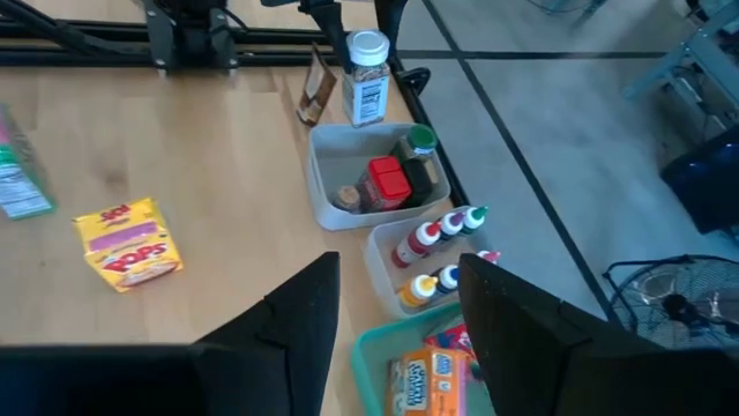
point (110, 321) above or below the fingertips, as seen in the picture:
below
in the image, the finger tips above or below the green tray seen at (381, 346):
above
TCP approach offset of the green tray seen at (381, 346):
30 cm
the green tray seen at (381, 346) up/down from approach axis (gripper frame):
down 29 cm
